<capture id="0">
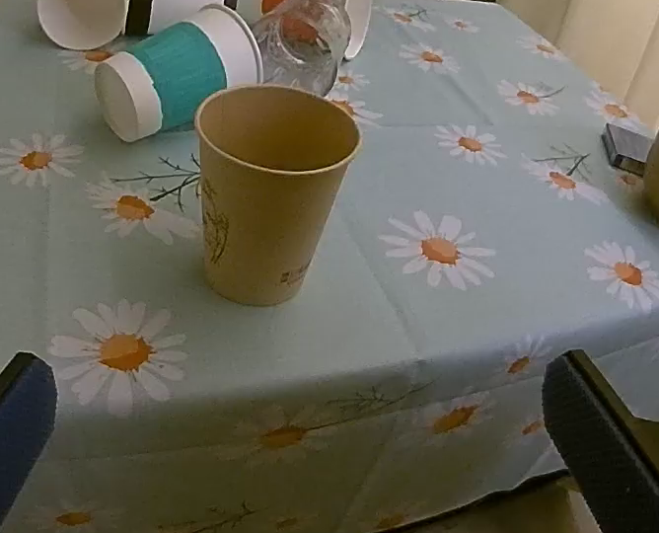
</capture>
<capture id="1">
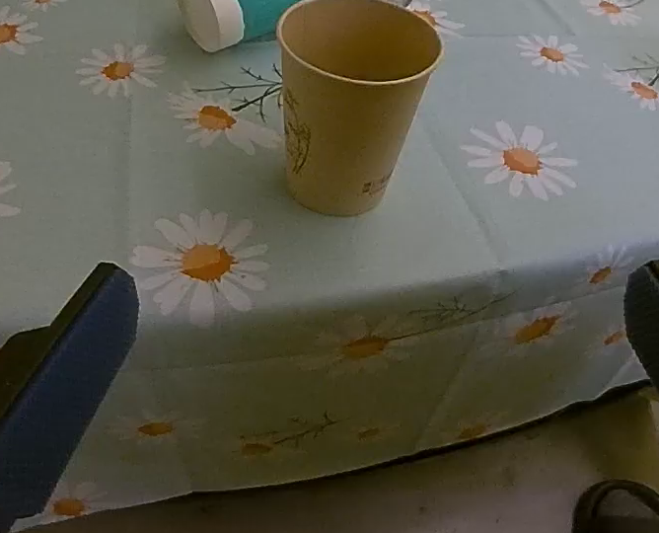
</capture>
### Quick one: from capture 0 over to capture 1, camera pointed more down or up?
down

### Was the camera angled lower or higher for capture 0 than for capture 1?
higher

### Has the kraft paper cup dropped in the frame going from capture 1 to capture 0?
yes

